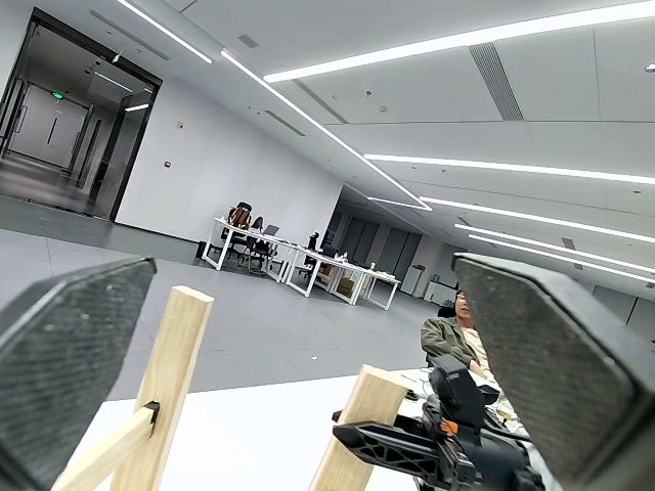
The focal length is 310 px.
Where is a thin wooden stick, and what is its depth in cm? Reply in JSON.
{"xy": [167, 378], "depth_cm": 22.8}
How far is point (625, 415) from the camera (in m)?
0.046
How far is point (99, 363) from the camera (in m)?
0.069
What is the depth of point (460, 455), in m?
0.228
